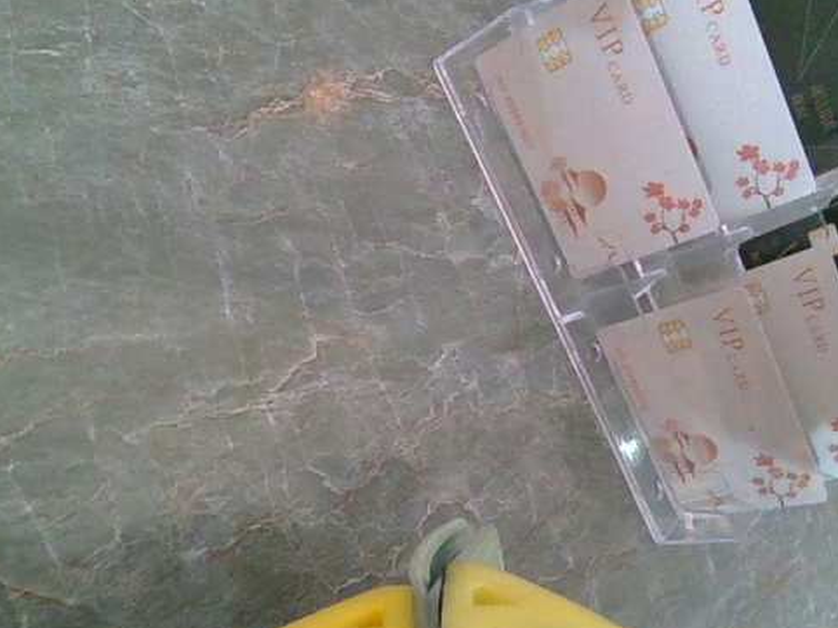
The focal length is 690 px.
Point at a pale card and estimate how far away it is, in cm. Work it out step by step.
Location: (692, 360)
Opposite edges: (649, 440), (783, 385)
Apparent size = sqrt((783 - 649)^2 + (440 - 385)^2) = 145 px
True size ≈ 5.2 cm
Depth = focal length * true size / apparent size = 690 * 5.2 / 145 = 24.7 cm
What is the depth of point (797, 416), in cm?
23.3
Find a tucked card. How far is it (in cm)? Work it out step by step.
Location: (576, 91)
Opposite edges: (545, 12), (642, 254)
Apparent size = sqrt((642 - 545)^2 + (254 - 12)^2) = 261 px
True size ≈ 8.5 cm
Depth = focal length * true size / apparent size = 690 * 8.5 / 261 = 22.5 cm
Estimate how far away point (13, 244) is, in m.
0.144
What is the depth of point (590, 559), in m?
0.240
